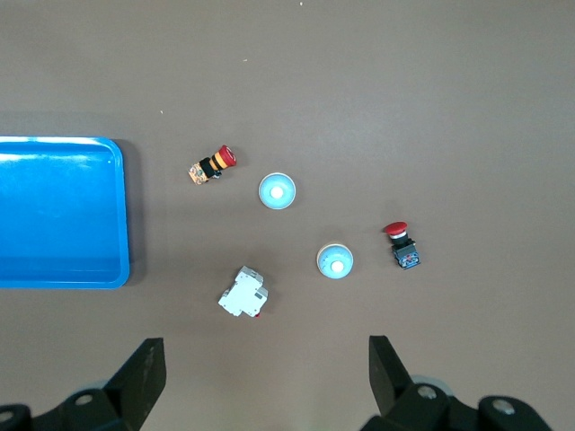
Quick sanity check: is the bells @ [277, 192] closer than 70 cm to the end effector tips? Answer yes or no.
Yes
